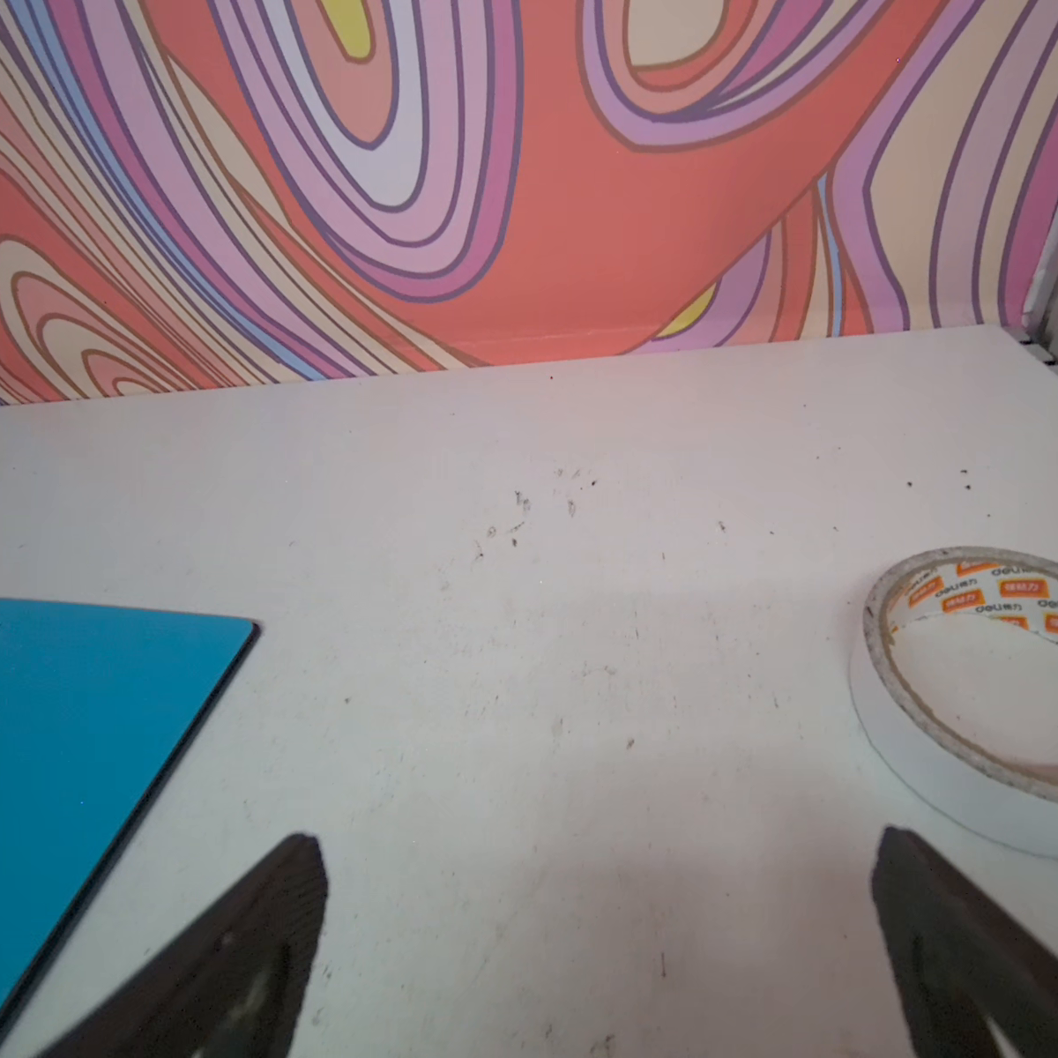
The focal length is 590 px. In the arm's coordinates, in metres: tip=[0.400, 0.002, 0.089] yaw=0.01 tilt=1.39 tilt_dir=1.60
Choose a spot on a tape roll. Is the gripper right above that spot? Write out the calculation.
Tape roll: pixel (1041, 706)
Going straight down, the gripper lands at: (622, 1032)
Error right in the image ≈ 0.136 m
Error up in the image ≈ 0.071 m
Image right, in the arm's axes = (cos(yaw), sin(yaw)) = (cos(0.01), sin(0.01)) = (1.000, 0.010)
Image up, in the arm's axes = (-sin(yaw), cos(yaw)) = (-0.010, 1.000)
Move = error right × image right + error up × image up = 0.136 × (1.000, 0.010) + 0.071 × (-0.010, 1.000) = (0.135, 0.072) m
New position = tip + move = (0.400, 0.002) + (0.135, 0.072) = (0.535, 0.074) m
Distance to move = √(0.135² + 0.072²) = 0.153 m
Lined up (within 0.02 m)? 0.153 ≥ 0.02, so no
